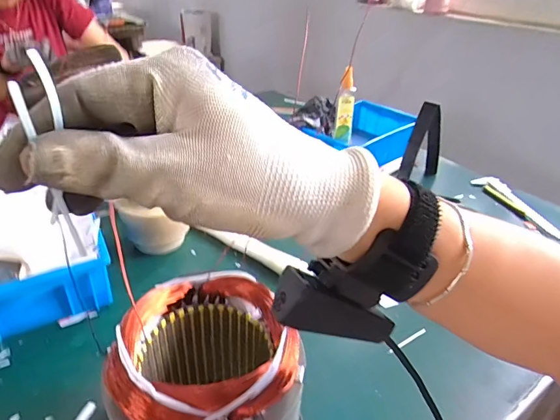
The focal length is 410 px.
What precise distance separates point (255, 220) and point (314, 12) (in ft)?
6.594

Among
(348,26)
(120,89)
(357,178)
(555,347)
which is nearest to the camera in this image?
(120,89)

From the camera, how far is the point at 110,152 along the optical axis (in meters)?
0.147

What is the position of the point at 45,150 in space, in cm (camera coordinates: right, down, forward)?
(-8.3, -2.1, 14.5)

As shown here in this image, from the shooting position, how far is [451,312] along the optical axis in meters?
0.239

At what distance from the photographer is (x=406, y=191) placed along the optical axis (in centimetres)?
19.8

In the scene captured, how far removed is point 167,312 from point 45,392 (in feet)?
0.720

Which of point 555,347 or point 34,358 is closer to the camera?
point 555,347

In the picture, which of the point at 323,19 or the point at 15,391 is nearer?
the point at 15,391

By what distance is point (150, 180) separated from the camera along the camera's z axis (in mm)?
148

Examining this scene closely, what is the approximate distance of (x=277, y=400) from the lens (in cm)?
30.4

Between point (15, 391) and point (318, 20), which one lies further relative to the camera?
point (318, 20)

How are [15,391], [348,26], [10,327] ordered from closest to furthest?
[15,391] < [10,327] < [348,26]

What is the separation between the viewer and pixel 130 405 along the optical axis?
0.907ft

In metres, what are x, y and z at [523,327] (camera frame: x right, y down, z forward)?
(0.143, 0.068, 0.241)

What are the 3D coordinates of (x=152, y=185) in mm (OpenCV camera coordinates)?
(-46, -9, 149)

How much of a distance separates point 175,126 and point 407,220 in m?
0.113

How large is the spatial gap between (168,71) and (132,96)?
0.016 m

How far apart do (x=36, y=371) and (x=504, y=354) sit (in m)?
0.491

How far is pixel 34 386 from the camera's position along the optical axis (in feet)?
1.519

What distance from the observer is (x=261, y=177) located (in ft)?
0.513

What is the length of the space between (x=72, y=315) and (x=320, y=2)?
70.06 inches

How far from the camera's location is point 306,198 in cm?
16.7
